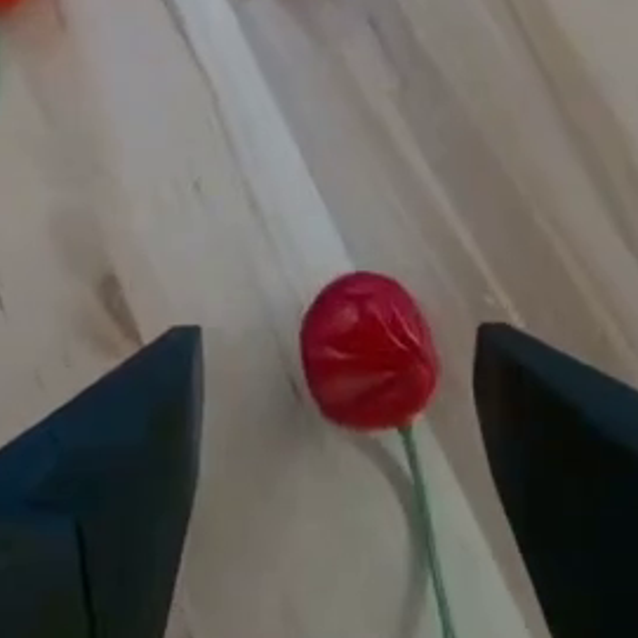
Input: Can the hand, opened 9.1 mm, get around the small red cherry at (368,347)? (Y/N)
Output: N.
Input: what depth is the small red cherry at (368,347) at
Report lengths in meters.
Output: 0.125 m.
